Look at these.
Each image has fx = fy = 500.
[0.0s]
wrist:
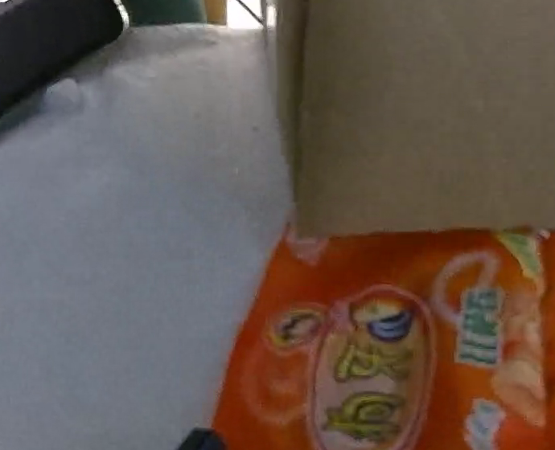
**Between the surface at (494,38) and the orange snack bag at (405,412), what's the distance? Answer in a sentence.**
A straight line from the surface at (494,38) to the orange snack bag at (405,412) would be 10.1 cm long.

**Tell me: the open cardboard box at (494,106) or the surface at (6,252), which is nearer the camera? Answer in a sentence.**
In this photo, of the open cardboard box at (494,106) and the surface at (6,252), the one closer to the camera is the open cardboard box at (494,106).

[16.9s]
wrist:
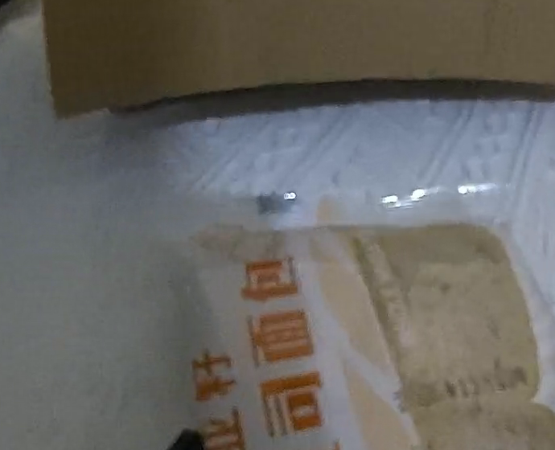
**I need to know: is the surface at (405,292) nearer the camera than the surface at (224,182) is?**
Yep.

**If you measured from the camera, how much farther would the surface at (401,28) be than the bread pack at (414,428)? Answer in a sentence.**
Seen from the camera, the surface at (401,28) lies further off than the bread pack at (414,428) by about 7.3 cm.

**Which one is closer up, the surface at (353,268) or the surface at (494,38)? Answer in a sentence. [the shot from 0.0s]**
Out of the surface at (353,268) and the surface at (494,38), closest to the camera is the surface at (494,38).

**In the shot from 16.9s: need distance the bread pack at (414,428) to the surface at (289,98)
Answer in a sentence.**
The bread pack at (414,428) and the surface at (289,98) are 15.5 cm apart.

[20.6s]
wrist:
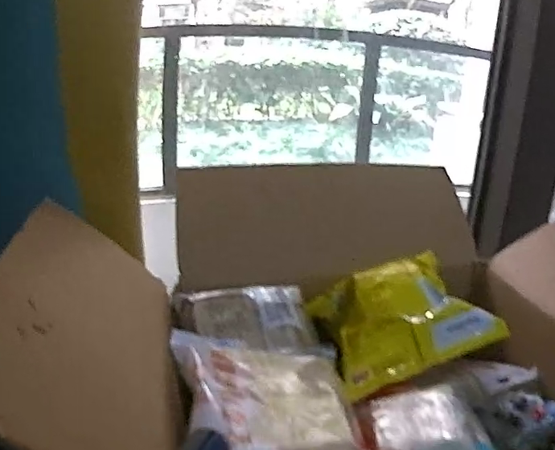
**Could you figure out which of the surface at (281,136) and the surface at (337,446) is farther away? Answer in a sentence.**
Seen from the camera, of the surface at (281,136) and the surface at (337,446) the further one is the surface at (281,136).

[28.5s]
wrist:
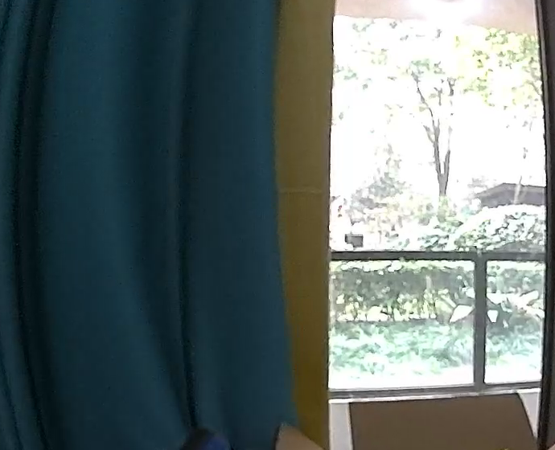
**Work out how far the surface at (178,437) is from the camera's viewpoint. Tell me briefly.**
The surface at (178,437) is at a depth of 55.5 cm.

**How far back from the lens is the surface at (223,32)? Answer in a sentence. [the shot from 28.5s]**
From the look of it, the surface at (223,32) is 51.6 cm from the camera.

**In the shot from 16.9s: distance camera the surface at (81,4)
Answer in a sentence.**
The estimated depth of the surface at (81,4) from the camera is 14.4 cm.

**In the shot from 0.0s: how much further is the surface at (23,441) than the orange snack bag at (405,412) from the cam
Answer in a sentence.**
The offset in depth of the surface at (23,441) relative to the orange snack bag at (405,412) is 2.5 cm.

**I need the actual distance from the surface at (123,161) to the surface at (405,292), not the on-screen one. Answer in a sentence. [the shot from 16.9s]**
Measured in 3D, the distance from the surface at (123,161) to the surface at (405,292) is 12.8 cm.

